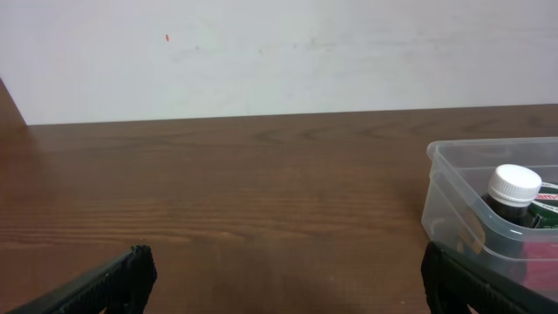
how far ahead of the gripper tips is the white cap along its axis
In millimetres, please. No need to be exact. 107 millimeters forward.
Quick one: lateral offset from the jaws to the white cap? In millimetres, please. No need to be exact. For the white cap: 173 millimeters to the right.
